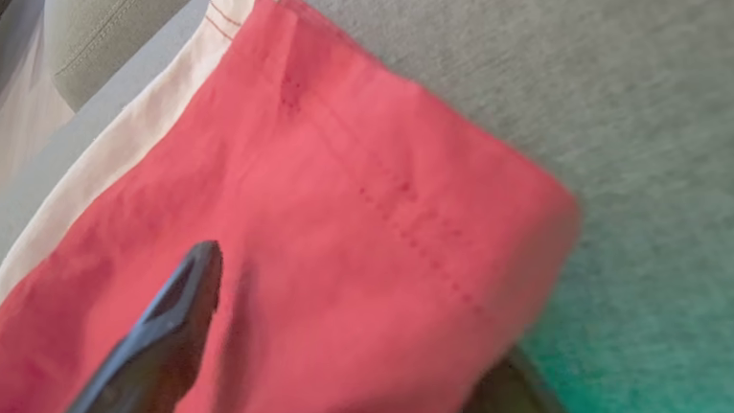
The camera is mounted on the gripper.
For this photo, is the surface at (32, 114) or the surface at (108, 139) closer to the camera?
Answer: The surface at (108, 139)
So how far is the surface at (121, 276) from the surface at (71, 237)?
Answer: 24 mm
Can you tell me which is farther away, the surface at (149, 334) or the surface at (71, 237)?
Answer: The surface at (71, 237)
